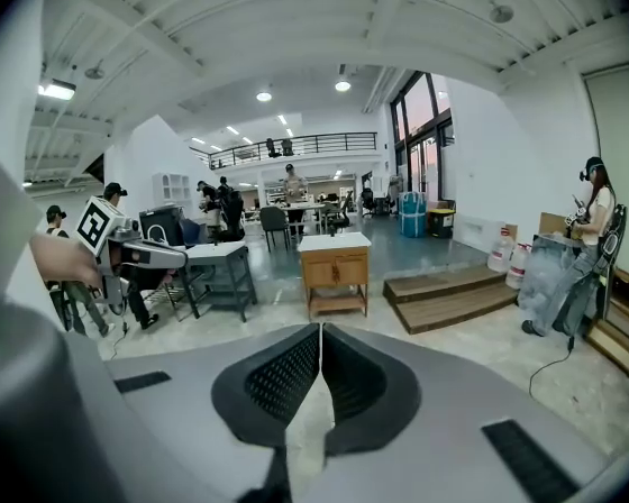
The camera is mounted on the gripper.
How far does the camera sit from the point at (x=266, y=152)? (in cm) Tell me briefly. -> Measured from the camera, the point at (x=266, y=152) is 686.1 cm away.
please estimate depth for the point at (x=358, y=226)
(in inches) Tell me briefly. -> The point at (x=358, y=226) is at a depth of 175.0 in.
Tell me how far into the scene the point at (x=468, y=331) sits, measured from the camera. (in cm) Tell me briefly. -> The distance between the lens and the point at (x=468, y=331) is 108.8 cm.
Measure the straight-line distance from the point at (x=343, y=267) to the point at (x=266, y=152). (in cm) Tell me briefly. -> The point at (x=343, y=267) and the point at (x=266, y=152) sit about 750.7 cm from each other.
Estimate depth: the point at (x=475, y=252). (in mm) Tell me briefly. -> From the lens, the point at (x=475, y=252) is about 1956 mm away.
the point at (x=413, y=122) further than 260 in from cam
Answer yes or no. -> No
